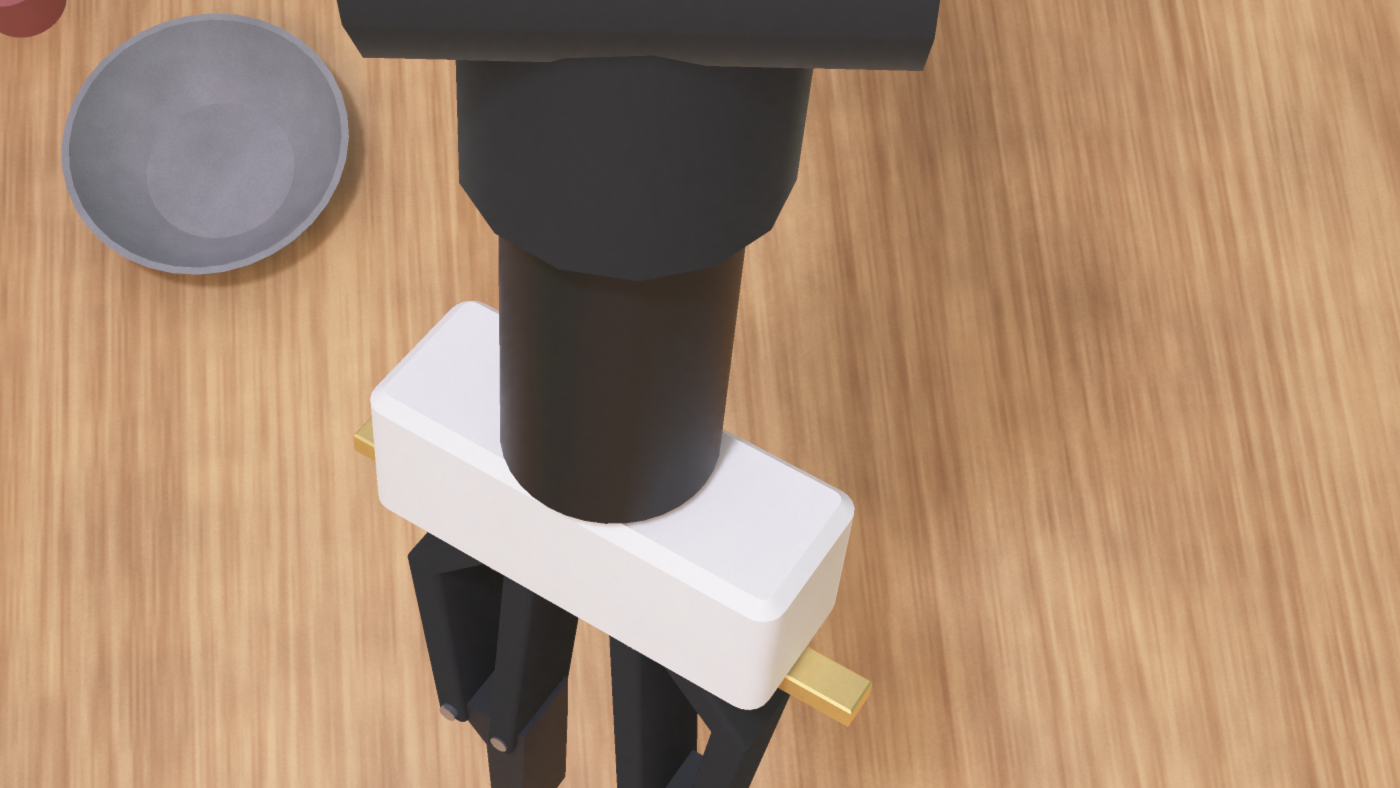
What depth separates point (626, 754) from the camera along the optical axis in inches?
18.28

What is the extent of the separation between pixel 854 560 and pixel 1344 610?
19.3cm

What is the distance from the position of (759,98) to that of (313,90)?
1.924ft

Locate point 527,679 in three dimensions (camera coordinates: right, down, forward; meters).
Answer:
(-0.039, 0.065, 0.474)

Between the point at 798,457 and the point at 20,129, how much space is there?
36.0 cm

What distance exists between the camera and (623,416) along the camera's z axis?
36.8 cm

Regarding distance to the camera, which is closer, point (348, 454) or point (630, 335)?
point (630, 335)

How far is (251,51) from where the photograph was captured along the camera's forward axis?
873mm

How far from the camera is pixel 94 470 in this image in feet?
2.74

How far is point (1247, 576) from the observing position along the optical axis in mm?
820

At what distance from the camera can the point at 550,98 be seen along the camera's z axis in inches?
11.97

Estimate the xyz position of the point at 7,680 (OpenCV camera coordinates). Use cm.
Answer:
(-27.0, 11.2, 80.9)

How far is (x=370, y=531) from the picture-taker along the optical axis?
0.83m

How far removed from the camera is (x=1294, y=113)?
0.88 meters

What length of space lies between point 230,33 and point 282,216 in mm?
81

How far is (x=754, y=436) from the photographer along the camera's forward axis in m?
0.84

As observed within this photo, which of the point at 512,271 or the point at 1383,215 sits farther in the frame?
the point at 1383,215

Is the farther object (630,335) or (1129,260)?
(1129,260)

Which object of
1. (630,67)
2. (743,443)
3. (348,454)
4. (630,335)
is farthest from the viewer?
(348,454)

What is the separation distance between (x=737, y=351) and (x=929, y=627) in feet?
0.45

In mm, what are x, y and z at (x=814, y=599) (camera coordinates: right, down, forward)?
(23, 40, 409)

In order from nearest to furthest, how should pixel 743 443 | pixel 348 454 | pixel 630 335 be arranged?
pixel 630 335, pixel 743 443, pixel 348 454

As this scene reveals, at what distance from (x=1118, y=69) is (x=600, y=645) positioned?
332 millimetres
